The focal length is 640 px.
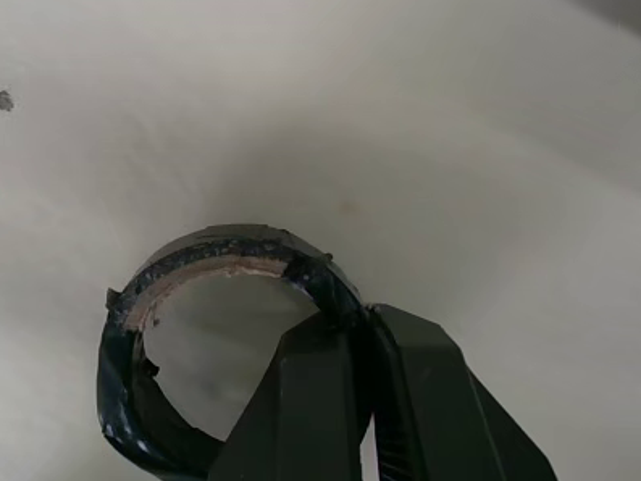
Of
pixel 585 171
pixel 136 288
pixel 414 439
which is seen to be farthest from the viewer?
pixel 585 171

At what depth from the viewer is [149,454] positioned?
87mm

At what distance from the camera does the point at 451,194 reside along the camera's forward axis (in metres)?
0.108

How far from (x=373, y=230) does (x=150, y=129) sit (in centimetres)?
4.1

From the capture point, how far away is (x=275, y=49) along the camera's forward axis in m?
0.105

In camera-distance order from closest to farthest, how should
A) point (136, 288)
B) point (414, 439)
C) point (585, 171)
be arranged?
point (414, 439) → point (136, 288) → point (585, 171)

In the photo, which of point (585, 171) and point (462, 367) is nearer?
point (462, 367)

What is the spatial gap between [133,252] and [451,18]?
0.066 meters

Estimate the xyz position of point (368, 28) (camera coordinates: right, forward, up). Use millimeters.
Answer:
(8, 103, 34)

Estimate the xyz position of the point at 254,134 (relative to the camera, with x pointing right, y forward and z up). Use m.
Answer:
(-0.011, 0.108, 0.018)

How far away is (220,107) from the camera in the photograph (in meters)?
0.107

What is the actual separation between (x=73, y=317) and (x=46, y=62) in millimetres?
44

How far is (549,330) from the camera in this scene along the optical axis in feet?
0.370

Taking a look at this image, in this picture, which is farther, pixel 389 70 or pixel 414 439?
pixel 389 70

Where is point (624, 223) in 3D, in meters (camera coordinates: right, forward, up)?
(0.051, 0.108, 0.003)

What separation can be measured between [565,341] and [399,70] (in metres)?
0.056

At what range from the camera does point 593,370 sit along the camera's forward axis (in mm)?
114

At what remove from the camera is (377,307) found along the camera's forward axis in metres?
0.093

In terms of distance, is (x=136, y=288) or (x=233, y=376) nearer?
(x=136, y=288)

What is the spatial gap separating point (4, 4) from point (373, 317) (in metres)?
0.080

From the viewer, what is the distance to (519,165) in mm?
107

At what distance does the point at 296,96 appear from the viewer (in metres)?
0.106

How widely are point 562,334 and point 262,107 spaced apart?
0.216 feet
